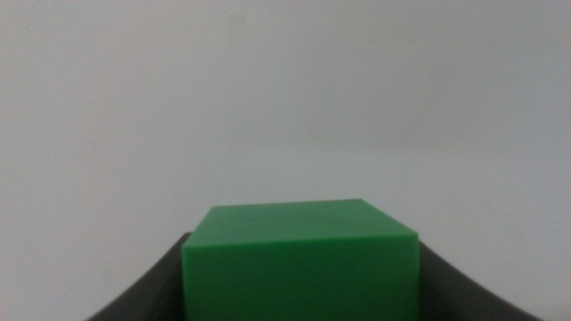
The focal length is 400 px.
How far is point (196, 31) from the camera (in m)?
0.222
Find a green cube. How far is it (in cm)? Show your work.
Pixel: (312, 261)
Edges: (183, 260), (418, 260)
Span in the image = 418 - 183 = 235 px
Physical span ≈ 5.4 cm
Depth = focal length · physical span / span in the image = 400 · 5.4 / 235 = 9.2 cm
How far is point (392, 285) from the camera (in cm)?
9.4
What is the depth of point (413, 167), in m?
0.228
